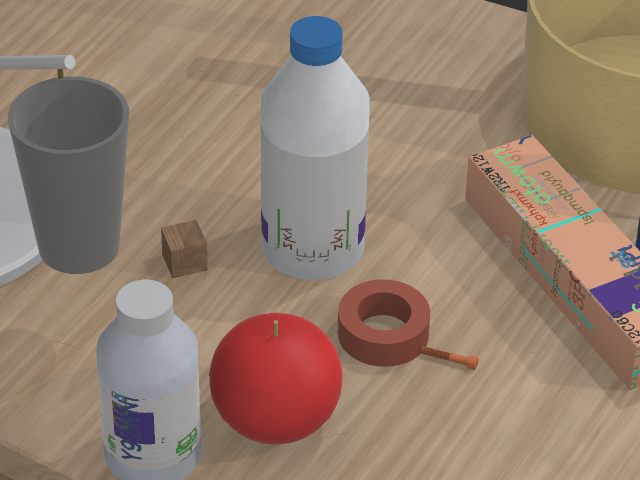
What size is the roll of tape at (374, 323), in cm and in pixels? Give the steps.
Actual span: about 5.3 cm
Edge pixels: (338, 323), (429, 323)
Span in pixels = 429 - 338 = 91 px
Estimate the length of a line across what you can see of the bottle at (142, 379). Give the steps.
Actual span: about 5.4 cm
Edge pixels: (98, 381), (198, 378)
Span in pixels = sqrt((198 - 98)^2 + (381 - 378)^2) = 100 px
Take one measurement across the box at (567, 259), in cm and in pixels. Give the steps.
Actual span: about 5.9 cm
Edge pixels: (539, 284), (612, 221)
Span in pixels = sqrt((612 - 539)^2 + (284 - 221)^2) = 96 px
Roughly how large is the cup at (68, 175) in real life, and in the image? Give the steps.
Actual span: about 11.2 cm
Edge pixels: (68, 77), (68, 273)
Span in pixels = 273 - 77 = 196 px
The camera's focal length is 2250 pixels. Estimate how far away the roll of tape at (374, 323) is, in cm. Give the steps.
Depth = focal length * actual span / span in pixels = 2250 * 5.3 / 91 = 131.0 cm
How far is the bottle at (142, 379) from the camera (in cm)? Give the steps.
Depth = focal length * actual span / span in pixels = 2250 * 5.4 / 100 = 121.5 cm
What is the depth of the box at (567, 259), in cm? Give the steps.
Depth = focal length * actual span / span in pixels = 2250 * 5.9 / 96 = 138.3 cm
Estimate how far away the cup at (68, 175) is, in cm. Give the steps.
Depth = focal length * actual span / span in pixels = 2250 * 11.2 / 196 = 128.6 cm
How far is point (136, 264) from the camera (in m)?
1.383
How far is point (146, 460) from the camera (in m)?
1.236
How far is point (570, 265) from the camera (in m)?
1.333
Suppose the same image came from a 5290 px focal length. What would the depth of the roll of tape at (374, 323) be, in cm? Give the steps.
Depth = focal length * actual span / span in pixels = 5290 * 5.3 / 91 = 308.1 cm
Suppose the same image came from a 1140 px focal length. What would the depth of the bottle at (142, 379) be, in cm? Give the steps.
Depth = focal length * actual span / span in pixels = 1140 * 5.4 / 100 = 61.6 cm
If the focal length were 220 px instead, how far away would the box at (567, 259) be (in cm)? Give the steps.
Depth = focal length * actual span / span in pixels = 220 * 5.9 / 96 = 13.5 cm
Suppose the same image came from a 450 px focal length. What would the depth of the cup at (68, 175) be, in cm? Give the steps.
Depth = focal length * actual span / span in pixels = 450 * 11.2 / 196 = 25.7 cm
